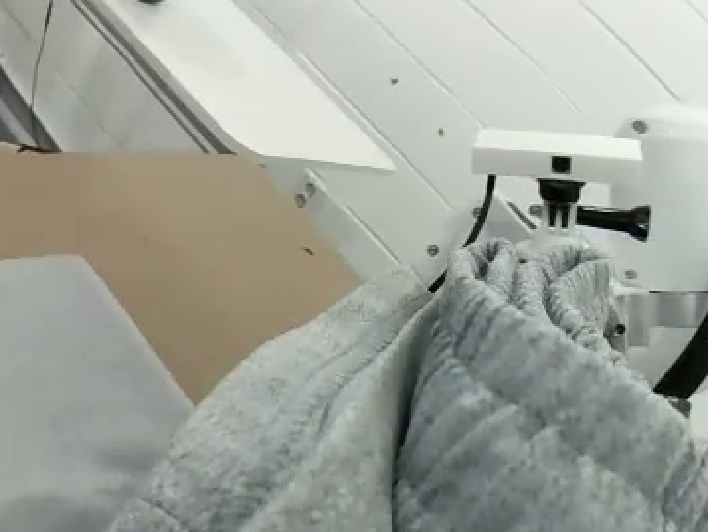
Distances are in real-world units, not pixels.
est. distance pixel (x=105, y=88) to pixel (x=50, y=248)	5.6 feet
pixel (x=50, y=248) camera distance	1.3 feet
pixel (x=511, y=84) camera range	5.4 feet
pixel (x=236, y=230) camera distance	2.0 feet
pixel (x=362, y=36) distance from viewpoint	5.6 feet
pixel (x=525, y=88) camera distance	5.3 feet
